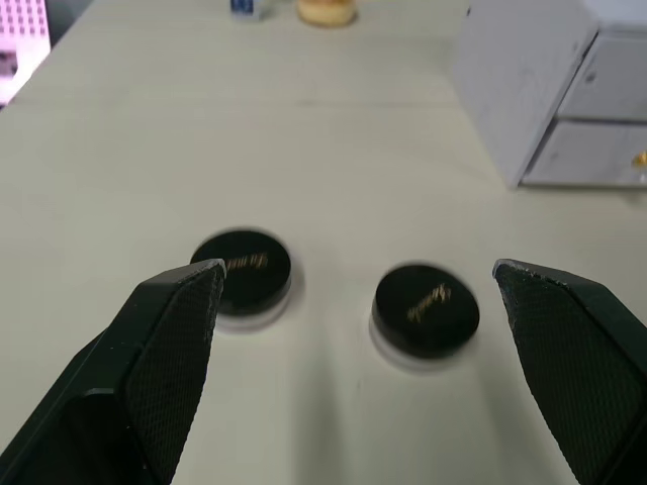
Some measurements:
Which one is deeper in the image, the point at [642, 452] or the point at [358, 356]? Comparing the point at [358, 356] with the point at [642, 452], the object at greater depth is the point at [358, 356].
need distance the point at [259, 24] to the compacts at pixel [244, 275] A straight line from the point at [259, 24] to the compacts at pixel [244, 275] would be 42.2 centimetres long.
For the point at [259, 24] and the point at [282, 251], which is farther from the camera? When the point at [259, 24] and the point at [282, 251] are compared by camera distance, the farther is the point at [259, 24].
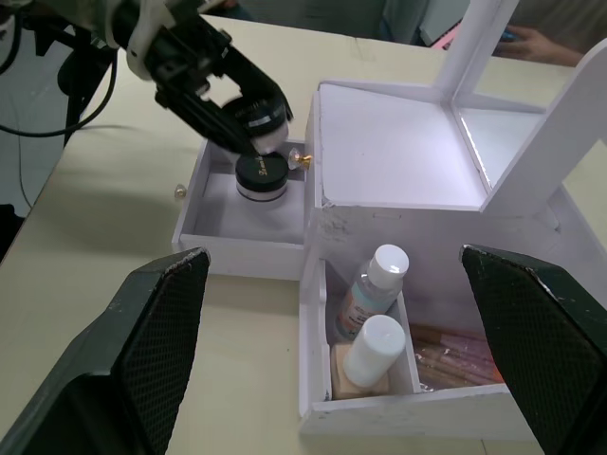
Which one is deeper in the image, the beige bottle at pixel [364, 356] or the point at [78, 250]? Comparing the point at [78, 250] with the beige bottle at pixel [364, 356], the object at greater depth is the point at [78, 250].
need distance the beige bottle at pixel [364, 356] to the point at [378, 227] A straight line from the beige bottle at pixel [364, 356] to the point at [378, 227] would be 9.5 centimetres long.
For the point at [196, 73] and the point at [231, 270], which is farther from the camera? When the point at [196, 73] and the point at [231, 270] are compared by camera distance, the farther is the point at [231, 270].
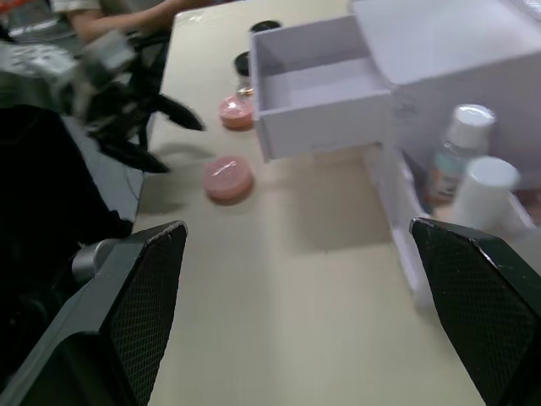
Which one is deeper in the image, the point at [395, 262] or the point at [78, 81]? Comparing the point at [78, 81] with the point at [395, 262], the object at greater depth is the point at [78, 81].
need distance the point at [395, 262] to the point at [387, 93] A straight line from the point at [395, 262] to the point at [387, 93] would be 13.6 centimetres long.
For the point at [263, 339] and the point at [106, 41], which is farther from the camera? When the point at [263, 339] and the point at [106, 41] are compared by camera distance, the farther is the point at [106, 41].
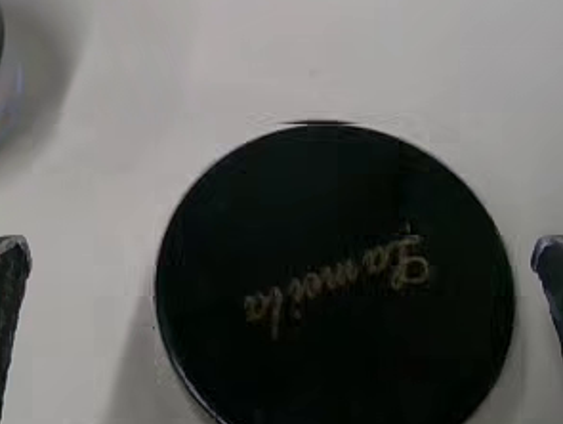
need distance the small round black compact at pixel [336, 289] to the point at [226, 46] A straight line from the small round black compact at pixel [336, 289] to the point at [226, 46] would be 6.8 centimetres long.
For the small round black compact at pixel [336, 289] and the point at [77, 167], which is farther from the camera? When the small round black compact at pixel [336, 289] and the point at [77, 167] are compared by camera distance, the farther is the point at [77, 167].
